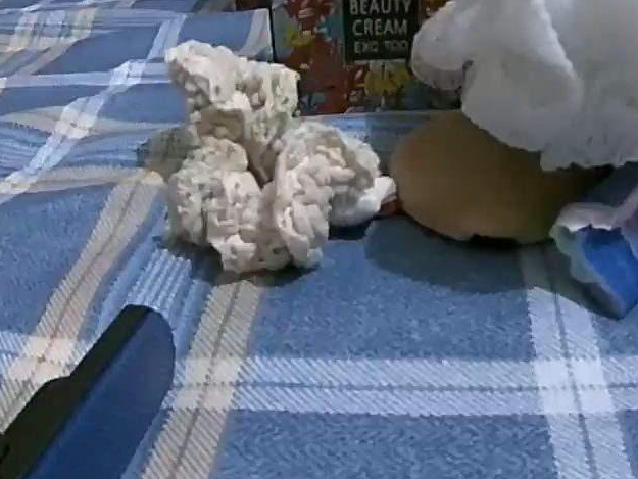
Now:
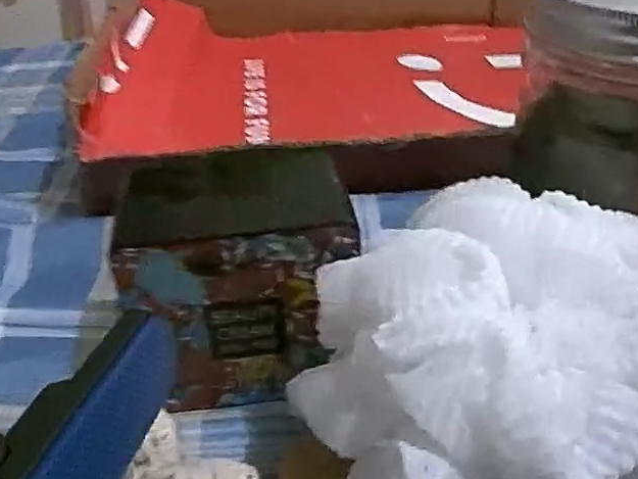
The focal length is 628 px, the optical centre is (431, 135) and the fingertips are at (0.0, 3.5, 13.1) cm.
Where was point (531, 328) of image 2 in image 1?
out of view
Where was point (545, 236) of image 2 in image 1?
out of view
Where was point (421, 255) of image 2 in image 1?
out of view
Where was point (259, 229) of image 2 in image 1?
out of view
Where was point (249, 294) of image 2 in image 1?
out of view
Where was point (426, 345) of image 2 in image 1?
out of view
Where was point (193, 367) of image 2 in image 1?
[325, 69]
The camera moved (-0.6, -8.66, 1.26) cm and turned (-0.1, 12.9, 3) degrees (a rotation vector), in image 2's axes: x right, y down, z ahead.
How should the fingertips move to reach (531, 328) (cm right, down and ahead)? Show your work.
Match in image 1: out of view, so can't triangulate
Depth ≈ 11.1 cm
Right of the camera ≈ 1.8 cm
Down from the camera ≈ 3.6 cm
From the fingertips = (right, down, depth) - fingertips = (1.8, 3.6, 11.1) - (0.0, 3.5, 13.1) = (1.8, 0.1, -2.0) cm
Between the fingers? yes
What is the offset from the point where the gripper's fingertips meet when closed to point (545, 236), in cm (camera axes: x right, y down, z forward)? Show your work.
Match in image 1: out of view, so can't triangulate
Depth ≈ 12.7 cm
Right of the camera = (x - centre x) · depth / focal length = (545 - 431) · 12.7 / 628 = 2.3 cm
Down from the camera = (y - centre y) · depth / focal length = (236 - 135) · 12.7 / 628 = 2.0 cm
From the fingertips = (right, down, depth) - fingertips = (2.3, 2.0, 12.7) - (0.0, 3.5, 13.1) = (2.3, -1.5, -0.4) cm
Between the fingers? maybe
